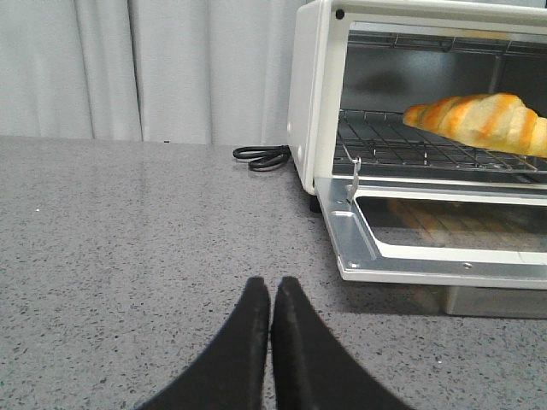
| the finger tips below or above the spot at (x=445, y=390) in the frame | Above. |
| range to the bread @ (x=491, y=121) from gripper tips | 355 millimetres. |
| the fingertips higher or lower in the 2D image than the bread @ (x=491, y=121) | Lower. |
